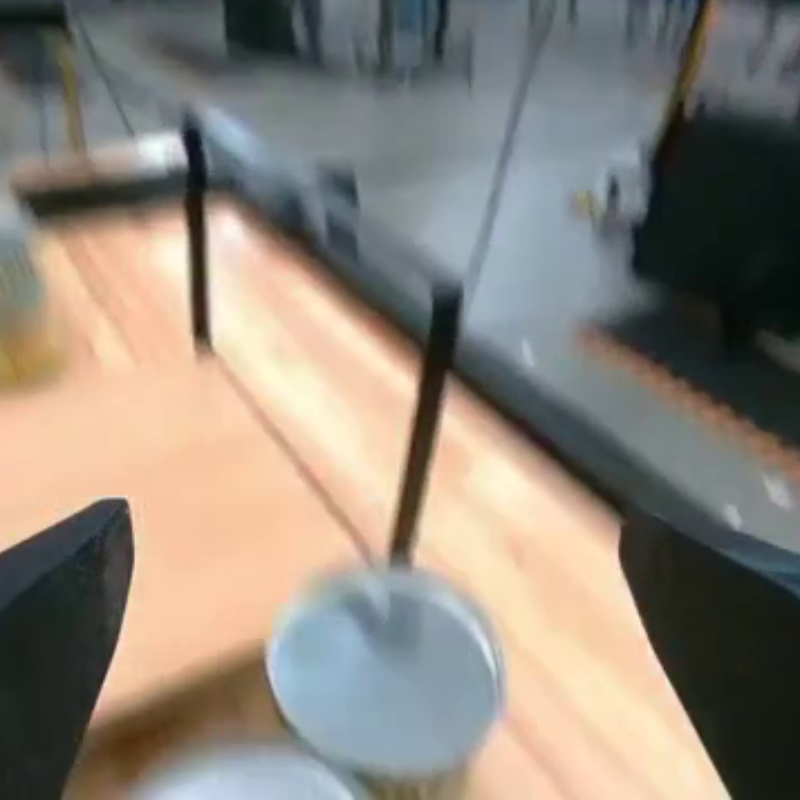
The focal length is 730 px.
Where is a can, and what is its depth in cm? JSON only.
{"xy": [382, 653], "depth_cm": 20.8}
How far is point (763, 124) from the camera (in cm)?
189.2
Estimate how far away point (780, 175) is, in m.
1.878
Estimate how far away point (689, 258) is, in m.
2.148
